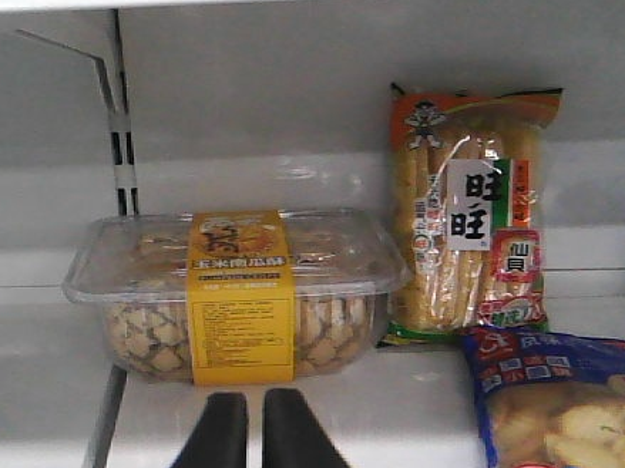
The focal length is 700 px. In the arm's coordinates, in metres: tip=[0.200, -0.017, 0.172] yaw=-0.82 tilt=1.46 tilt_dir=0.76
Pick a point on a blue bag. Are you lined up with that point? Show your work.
Blue bag: at (577, 440)
Spot straight below the gripper: below the image
Offset right in the image ≈ 0.178 m
Offset up in the image ≈ 0.213 m
Image right, in the arm's axes = (cos(yaw), sin(yaw)) = (cos(-0.82), sin(-0.82)) = (0.682, -0.731)
Image up, in the arm's axes = (-sin(yaw), cos(yaw)) = (0.731, 0.682)
Move = offset right × image right + offset up × image up = 0.178 × (0.682, -0.731) + 0.213 × (0.731, 0.682) = (0.277, 0.015) m
Target = tip + move = (0.200, -0.017) + (0.277, 0.015) = (0.477, -0.002) m
Length of the move = √(0.277² + 0.015²) = 0.277 m
Lined up (within 0.02 m)? 0.277 ≥ 0.02, so no
